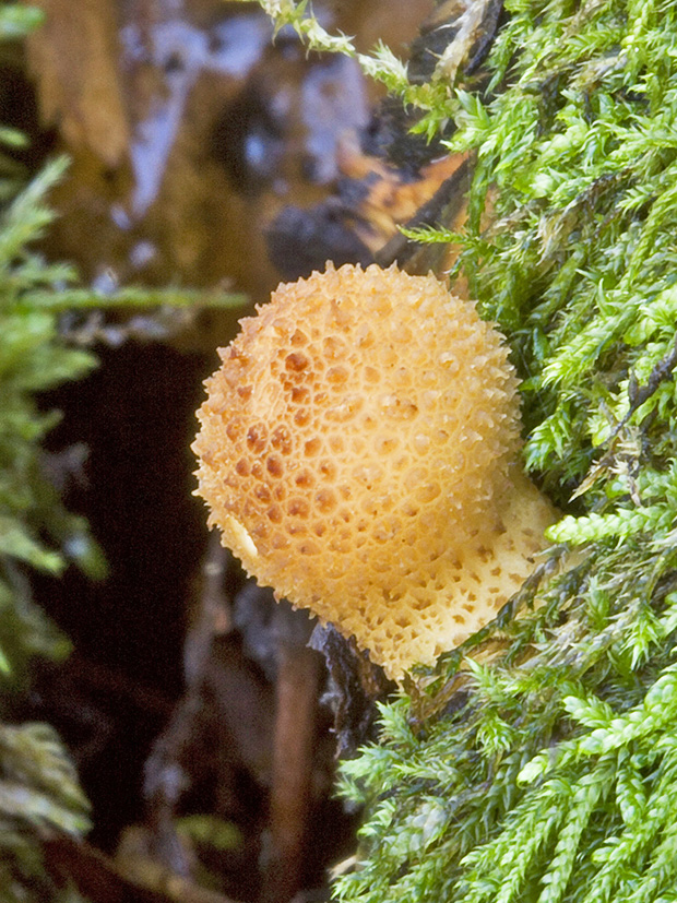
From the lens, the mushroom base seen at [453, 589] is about 4.7 inches away.
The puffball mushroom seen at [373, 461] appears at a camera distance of 4.4 inches.
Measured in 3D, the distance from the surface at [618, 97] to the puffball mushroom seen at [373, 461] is 1.5 inches.
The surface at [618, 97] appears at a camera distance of 4.6 inches.
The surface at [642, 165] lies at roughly 4.5 inches from the camera.
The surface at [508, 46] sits 4.9 inches from the camera.
